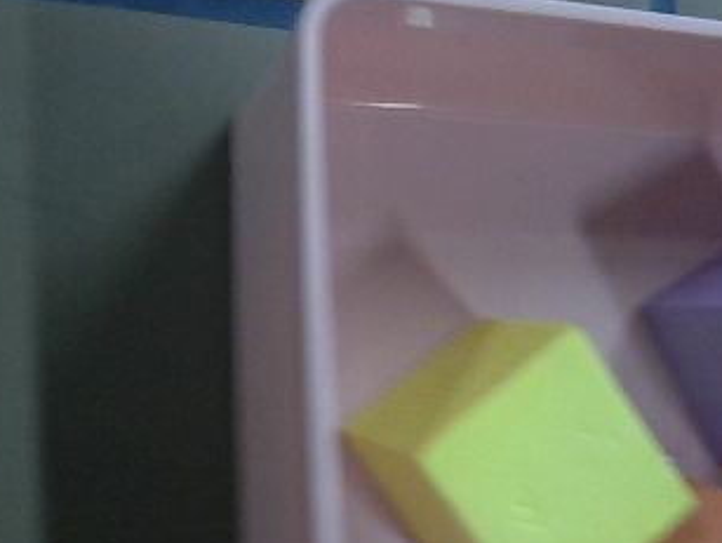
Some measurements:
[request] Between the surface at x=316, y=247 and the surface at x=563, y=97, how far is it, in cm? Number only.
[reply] 13.1
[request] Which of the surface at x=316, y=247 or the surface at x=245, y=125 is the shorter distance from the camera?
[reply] surface at x=316, y=247
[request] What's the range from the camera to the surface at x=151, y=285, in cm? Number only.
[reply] 32.4
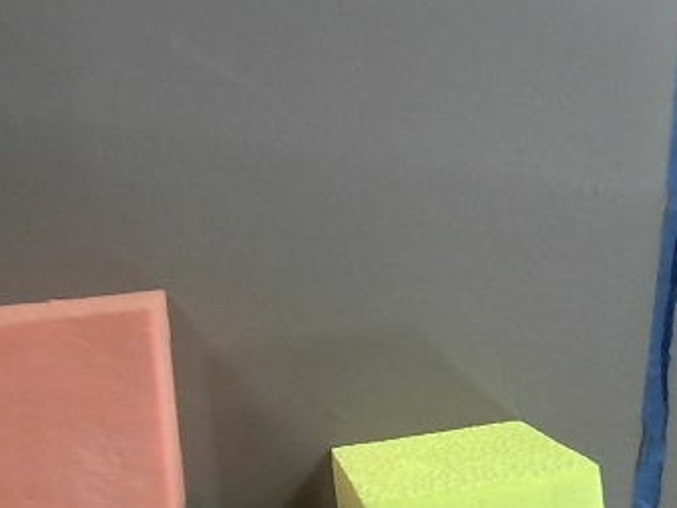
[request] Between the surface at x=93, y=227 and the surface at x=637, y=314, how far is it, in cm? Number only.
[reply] 16.7
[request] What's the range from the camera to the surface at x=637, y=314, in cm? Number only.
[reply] 29.1
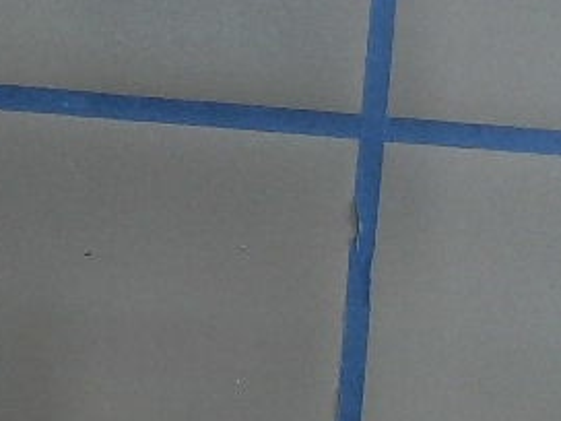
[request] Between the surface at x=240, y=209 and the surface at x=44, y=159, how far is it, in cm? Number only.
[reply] 8.0
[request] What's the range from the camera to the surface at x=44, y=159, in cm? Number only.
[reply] 37.5
